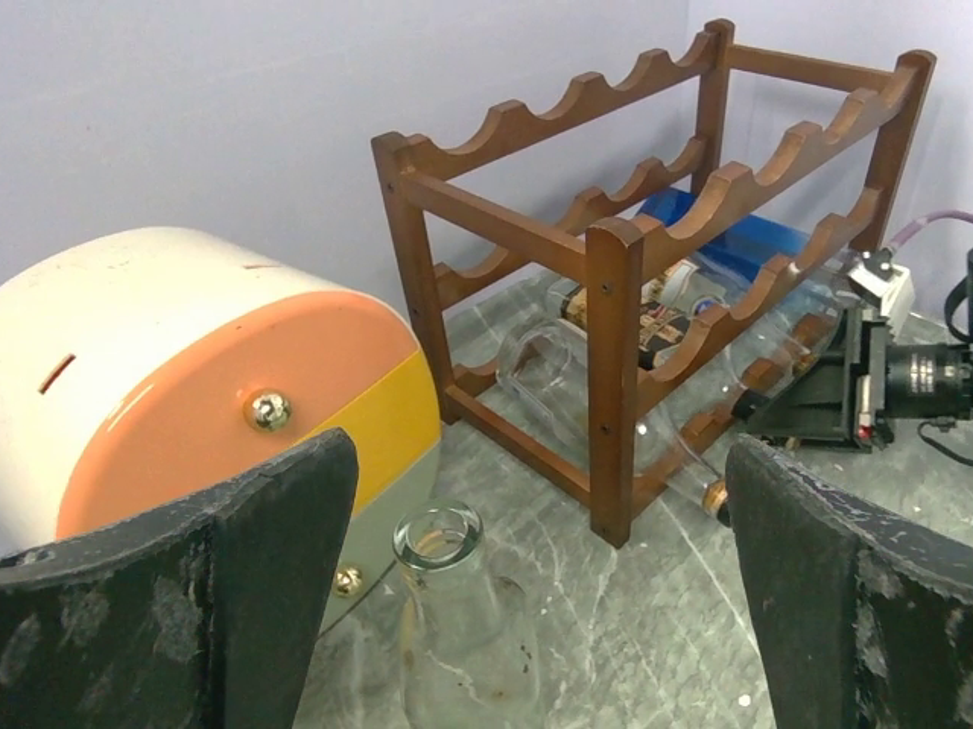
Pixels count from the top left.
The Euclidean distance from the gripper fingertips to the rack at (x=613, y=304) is 0.225 metres.
